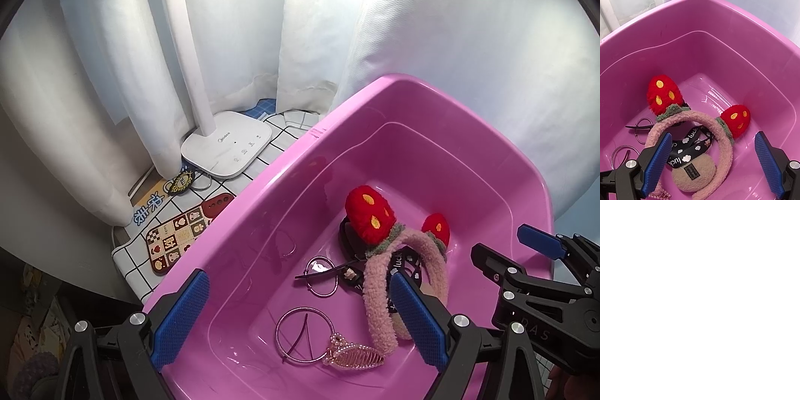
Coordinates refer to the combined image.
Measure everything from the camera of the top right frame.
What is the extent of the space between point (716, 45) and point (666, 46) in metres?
0.069

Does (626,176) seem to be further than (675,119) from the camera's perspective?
No

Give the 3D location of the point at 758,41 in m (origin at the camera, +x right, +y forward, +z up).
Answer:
(0.061, 0.141, 0.062)

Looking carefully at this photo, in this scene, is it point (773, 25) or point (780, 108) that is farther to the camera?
point (780, 108)

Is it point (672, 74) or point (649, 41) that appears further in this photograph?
point (672, 74)

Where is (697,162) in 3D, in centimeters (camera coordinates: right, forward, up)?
(-0.5, 18.6, -8.2)

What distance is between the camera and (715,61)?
222 mm

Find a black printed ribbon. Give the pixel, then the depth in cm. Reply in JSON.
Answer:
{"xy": [688, 145], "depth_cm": 20.0}

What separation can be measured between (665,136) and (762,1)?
15.8 centimetres

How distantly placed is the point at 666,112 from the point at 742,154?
0.133 m

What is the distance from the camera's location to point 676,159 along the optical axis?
18.7cm

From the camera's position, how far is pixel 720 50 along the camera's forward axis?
0.198 meters

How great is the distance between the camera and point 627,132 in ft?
0.768

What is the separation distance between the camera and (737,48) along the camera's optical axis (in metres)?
0.172

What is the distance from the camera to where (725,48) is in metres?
0.189

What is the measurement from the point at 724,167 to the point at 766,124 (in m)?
0.087

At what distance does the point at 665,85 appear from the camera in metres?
0.204

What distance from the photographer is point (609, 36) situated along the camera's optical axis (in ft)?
0.420
